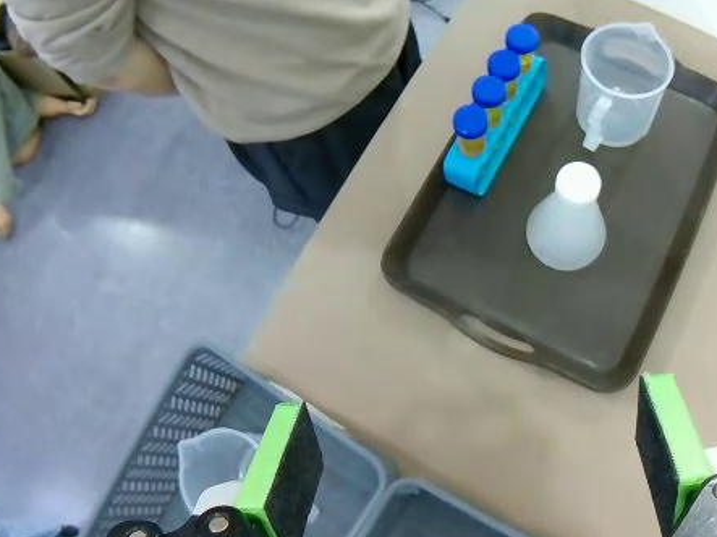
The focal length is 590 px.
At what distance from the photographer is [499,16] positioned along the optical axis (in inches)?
27.53

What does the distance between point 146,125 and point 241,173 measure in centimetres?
49.0

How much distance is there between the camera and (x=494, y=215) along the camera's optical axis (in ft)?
2.044

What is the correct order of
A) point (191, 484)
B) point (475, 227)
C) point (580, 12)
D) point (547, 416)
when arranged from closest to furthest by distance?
point (191, 484) < point (547, 416) < point (475, 227) < point (580, 12)

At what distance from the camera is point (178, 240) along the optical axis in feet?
5.975

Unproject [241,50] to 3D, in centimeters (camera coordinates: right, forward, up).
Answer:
(-12.9, 59.3, 23.0)

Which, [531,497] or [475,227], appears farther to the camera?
[475,227]

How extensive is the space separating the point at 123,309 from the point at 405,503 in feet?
4.946

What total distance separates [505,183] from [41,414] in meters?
1.800

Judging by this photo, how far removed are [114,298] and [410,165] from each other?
1.460m

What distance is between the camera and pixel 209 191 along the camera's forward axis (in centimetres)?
184.4

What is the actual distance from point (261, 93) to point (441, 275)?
292mm

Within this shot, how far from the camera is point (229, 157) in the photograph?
1865 mm

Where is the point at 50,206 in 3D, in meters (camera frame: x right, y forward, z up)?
(-1.173, 2.019, 0.221)

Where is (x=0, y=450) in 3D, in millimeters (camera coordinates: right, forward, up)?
(-1301, 1780, -659)

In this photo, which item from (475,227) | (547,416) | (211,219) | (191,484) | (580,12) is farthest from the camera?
(211,219)

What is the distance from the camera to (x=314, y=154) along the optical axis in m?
0.784

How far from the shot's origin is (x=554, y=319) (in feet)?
1.891

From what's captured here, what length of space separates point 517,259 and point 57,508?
1.769 meters

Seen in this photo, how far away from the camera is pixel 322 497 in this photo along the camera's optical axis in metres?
0.581

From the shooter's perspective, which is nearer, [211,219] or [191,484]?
[191,484]

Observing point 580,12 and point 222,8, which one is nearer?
point 222,8

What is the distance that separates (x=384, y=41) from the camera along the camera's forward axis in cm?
68.7
